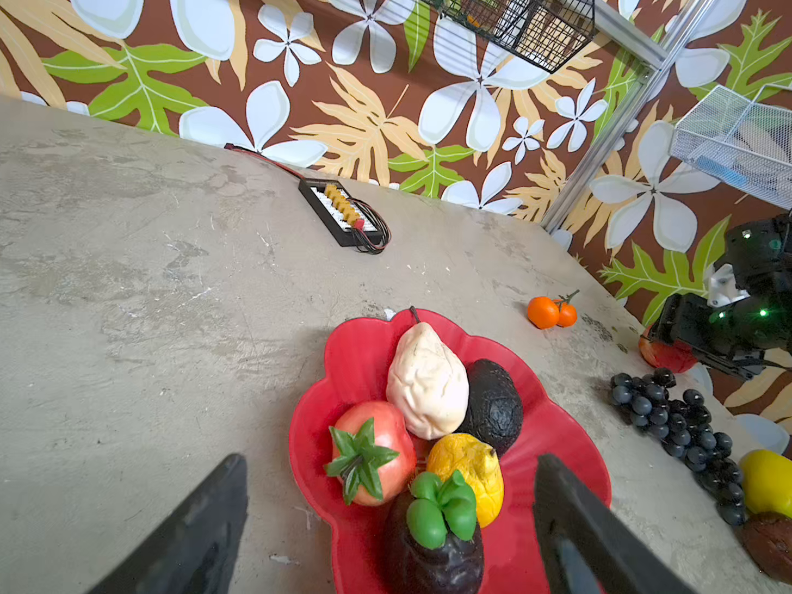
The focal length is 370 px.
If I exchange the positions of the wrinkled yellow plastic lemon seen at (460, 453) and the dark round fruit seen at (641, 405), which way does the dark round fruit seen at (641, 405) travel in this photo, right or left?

Left.

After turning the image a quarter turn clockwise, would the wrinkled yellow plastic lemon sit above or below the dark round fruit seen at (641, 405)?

Above.

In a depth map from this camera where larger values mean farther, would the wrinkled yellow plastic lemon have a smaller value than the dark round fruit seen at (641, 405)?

Yes.

